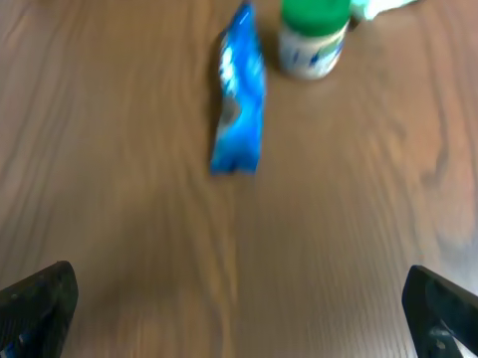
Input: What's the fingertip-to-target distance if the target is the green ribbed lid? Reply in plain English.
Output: 11.1 inches in a straight line.
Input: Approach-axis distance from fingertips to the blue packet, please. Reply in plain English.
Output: Still 10.8 inches.
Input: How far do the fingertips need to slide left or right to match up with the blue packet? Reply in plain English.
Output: That's 0.1 inches right.
